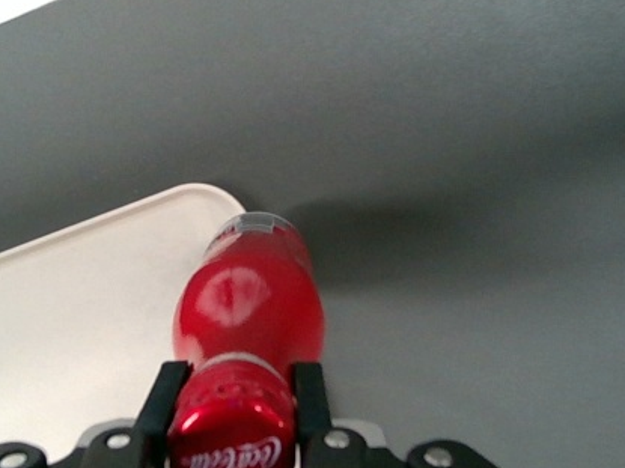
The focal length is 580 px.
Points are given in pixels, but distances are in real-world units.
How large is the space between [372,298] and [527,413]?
0.350ft

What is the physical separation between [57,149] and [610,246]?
1.058 feet

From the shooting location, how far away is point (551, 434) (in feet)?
1.115

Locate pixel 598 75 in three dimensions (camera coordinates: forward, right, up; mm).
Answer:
(323, 156, 87)

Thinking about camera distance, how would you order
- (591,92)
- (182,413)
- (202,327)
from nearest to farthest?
1. (182,413)
2. (202,327)
3. (591,92)

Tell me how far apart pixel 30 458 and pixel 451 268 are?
26.5 centimetres

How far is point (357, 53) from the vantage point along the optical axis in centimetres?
32.7

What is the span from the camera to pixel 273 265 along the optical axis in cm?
18.3

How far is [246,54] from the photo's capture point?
0.330 metres

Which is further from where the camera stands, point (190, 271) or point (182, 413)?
point (190, 271)

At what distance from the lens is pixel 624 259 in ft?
1.084

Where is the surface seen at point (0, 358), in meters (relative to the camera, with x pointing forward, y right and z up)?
(0.349, -0.193, -0.077)

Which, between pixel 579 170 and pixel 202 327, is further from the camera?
pixel 579 170

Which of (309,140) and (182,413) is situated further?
(309,140)

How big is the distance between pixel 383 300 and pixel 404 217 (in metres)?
0.049

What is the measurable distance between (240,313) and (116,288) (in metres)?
0.202

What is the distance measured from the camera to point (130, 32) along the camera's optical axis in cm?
33.1

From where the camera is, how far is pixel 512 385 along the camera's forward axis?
0.339 meters

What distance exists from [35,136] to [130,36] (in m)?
0.084

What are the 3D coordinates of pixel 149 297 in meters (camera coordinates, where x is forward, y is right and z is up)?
(0.341, -0.097, -0.037)

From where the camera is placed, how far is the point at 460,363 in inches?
13.34

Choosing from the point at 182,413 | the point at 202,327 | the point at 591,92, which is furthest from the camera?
the point at 591,92

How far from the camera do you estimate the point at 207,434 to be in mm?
116
